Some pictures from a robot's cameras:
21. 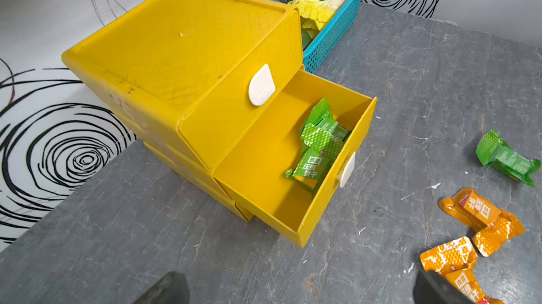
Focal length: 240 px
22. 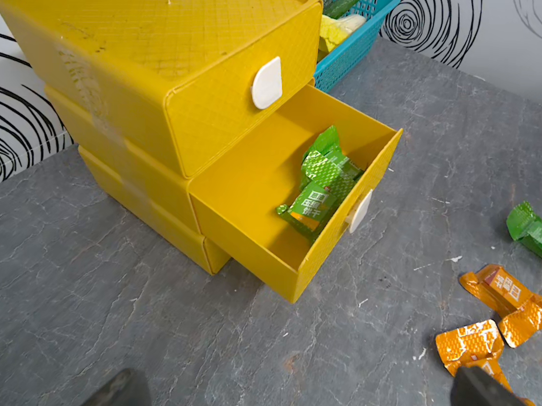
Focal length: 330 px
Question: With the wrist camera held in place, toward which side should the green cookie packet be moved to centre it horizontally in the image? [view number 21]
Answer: Left.

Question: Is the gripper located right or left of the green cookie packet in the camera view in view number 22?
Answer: Left.

